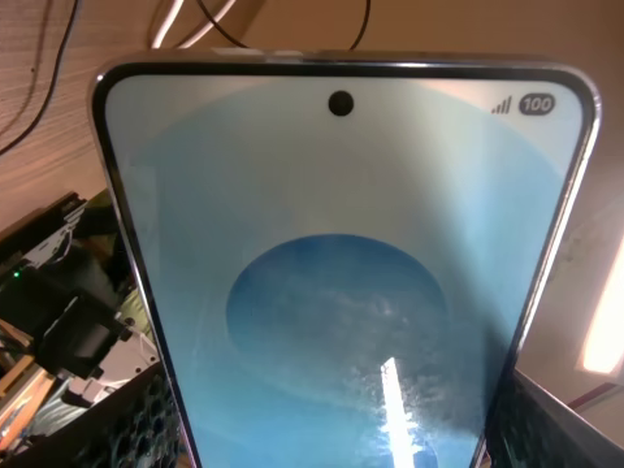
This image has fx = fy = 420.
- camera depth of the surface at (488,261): 7 centimetres
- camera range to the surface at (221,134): 6 centimetres
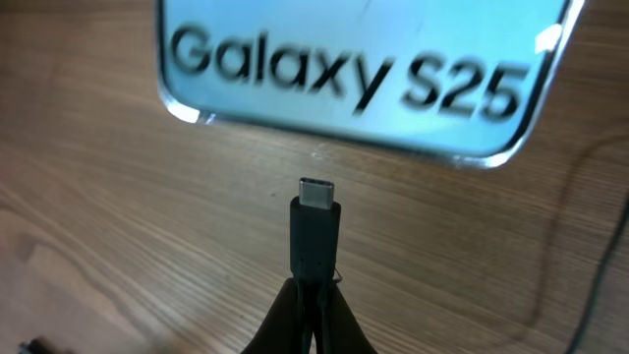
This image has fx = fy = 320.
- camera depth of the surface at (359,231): 29 centimetres
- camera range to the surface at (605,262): 23 centimetres
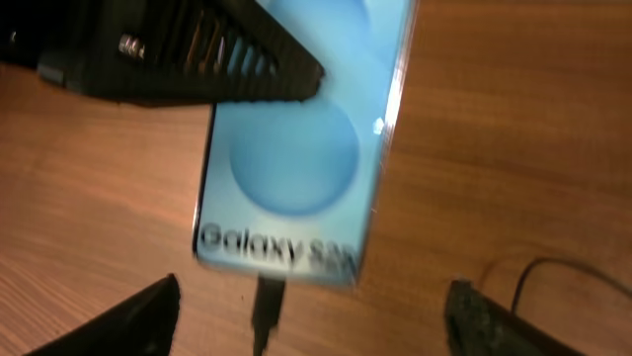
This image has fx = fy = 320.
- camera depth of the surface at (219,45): 11 centimetres
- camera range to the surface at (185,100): 12 centimetres
